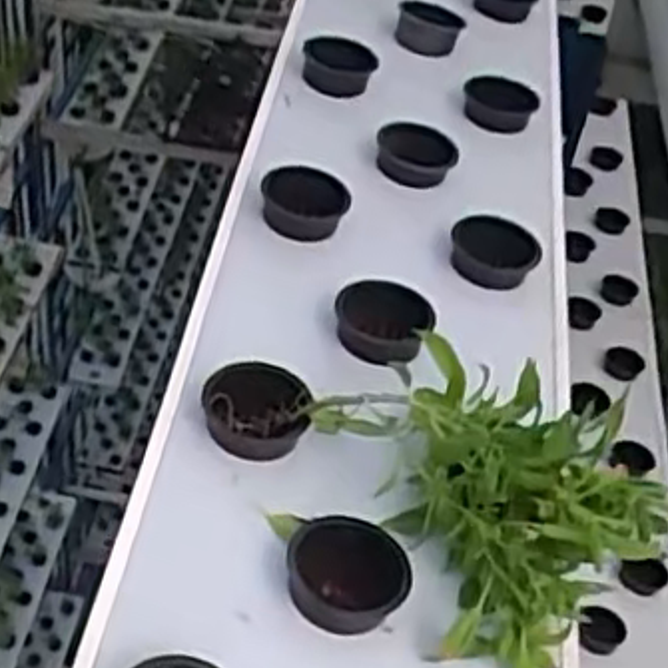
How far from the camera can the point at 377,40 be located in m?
1.262

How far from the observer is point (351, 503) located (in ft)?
2.407

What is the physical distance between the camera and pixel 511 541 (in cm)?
69.4

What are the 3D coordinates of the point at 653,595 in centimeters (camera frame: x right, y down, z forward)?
(47.3, 38.9, 173.0)

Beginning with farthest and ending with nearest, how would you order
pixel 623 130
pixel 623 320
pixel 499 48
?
pixel 623 130 → pixel 623 320 → pixel 499 48

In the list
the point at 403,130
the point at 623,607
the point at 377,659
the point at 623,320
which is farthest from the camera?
the point at 623,320

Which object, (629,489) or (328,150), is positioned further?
(328,150)

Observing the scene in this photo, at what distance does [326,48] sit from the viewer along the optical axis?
1163mm

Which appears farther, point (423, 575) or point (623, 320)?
point (623, 320)

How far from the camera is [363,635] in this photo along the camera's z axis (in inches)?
27.36

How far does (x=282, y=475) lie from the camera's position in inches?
30.28

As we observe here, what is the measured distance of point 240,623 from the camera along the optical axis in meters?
0.694

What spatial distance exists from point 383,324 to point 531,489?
0.200 m

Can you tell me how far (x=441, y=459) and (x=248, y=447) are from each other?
0.136 meters

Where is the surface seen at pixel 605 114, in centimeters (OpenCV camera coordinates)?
(58.0, -46.9, 253.8)

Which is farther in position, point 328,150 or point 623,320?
point 623,320

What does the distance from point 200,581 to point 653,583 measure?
1190mm

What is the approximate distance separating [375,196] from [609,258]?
4.538 ft

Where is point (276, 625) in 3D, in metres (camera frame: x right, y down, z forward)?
(-0.035, 0.178, 0.695)

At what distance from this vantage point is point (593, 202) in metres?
2.472

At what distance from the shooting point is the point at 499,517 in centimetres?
71.1

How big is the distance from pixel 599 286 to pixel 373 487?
5.499ft

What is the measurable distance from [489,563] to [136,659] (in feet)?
0.722
